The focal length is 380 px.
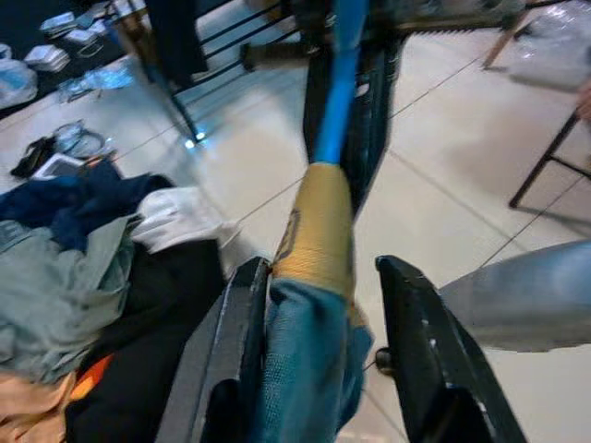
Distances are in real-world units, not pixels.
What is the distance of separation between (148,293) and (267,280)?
0.25m

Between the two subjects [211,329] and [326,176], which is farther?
[326,176]

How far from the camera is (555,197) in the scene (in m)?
1.09

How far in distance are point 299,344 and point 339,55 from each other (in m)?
0.10

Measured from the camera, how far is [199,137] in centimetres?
137.1

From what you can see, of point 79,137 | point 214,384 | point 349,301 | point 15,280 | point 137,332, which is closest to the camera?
point 214,384

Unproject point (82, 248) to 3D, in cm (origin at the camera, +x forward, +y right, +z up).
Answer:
(38.2, -22.1, -2.9)

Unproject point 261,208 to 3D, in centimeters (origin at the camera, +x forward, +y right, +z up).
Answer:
(117.3, -11.5, 4.0)

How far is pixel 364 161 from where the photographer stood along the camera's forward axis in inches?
5.38

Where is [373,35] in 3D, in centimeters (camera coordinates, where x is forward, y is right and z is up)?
(13.7, 2.7, 6.8)

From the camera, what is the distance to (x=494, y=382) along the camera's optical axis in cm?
6.7

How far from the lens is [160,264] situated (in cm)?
32.1

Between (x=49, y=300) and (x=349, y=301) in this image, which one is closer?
(x=349, y=301)

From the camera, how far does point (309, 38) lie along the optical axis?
144 mm

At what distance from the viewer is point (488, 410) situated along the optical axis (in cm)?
6.1

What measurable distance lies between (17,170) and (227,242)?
1337 millimetres

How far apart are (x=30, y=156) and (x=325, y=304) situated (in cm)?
159.4

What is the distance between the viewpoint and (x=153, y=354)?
0.28m

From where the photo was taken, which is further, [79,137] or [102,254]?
[79,137]

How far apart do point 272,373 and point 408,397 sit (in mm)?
30

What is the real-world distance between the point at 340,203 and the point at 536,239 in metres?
1.12

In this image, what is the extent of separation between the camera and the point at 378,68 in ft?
0.45

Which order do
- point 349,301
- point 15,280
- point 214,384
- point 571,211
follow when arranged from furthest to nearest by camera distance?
point 571,211 > point 15,280 > point 349,301 > point 214,384
